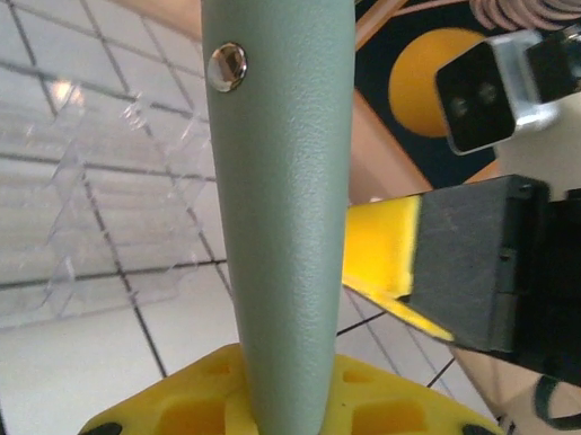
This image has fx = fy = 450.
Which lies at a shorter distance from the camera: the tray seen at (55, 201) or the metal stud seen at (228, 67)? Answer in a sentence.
Pretty sure it's the metal stud.
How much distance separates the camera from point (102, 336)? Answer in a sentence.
The depth is 26.9 centimeters.
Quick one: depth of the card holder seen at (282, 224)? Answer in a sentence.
It's roughly 5.9 centimeters from the lens.
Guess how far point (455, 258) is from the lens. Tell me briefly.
About 14.8 centimeters.
